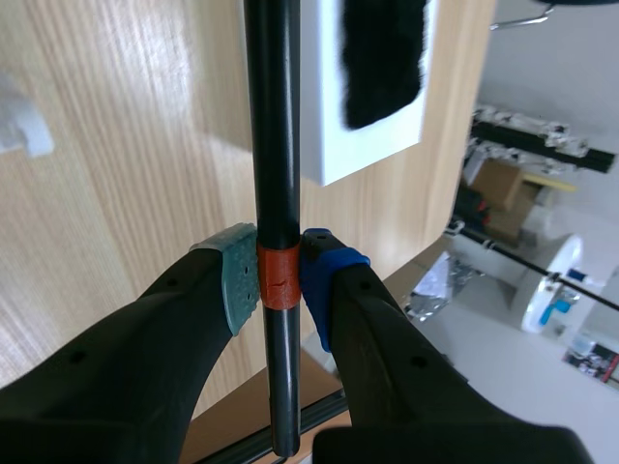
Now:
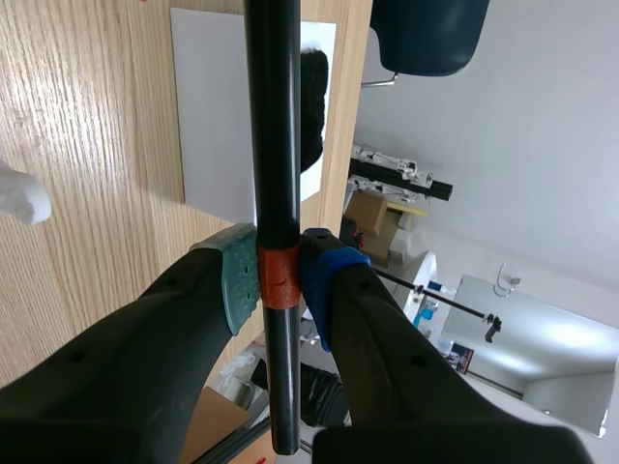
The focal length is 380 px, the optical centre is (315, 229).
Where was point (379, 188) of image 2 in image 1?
[515, 156]
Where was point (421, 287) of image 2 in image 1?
[557, 275]
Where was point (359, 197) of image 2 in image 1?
[489, 167]
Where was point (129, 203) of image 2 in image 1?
[186, 148]
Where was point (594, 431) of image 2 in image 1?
out of view
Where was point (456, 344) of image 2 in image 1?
[598, 345]
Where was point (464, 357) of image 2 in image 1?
[608, 361]
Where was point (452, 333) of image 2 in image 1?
[594, 332]
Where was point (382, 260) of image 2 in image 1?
[512, 239]
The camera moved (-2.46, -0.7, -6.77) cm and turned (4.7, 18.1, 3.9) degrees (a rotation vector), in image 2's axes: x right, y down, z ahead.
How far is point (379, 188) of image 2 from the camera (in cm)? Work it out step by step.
Match in image 1: (515, 156)
Lens distortion: small
Corrected for the turn = (515, 156) rotated by (-4.7, -18.1, -3.9) degrees = (375, 186)
Disparity in x = 375 - 379 = -4 px, too small to triangulate
Estimated depth: about 209.8 cm
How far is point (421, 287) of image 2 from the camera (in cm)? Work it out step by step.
Match in image 1: (557, 275)
Lens distortion: small
Corrected for the turn = (557, 275) rotated by (-4.7, -18.1, -3.9) degrees = (417, 288)
Disparity in x = 417 - 421 = -4 px, too small to triangulate
Estimated depth: about 161.7 cm
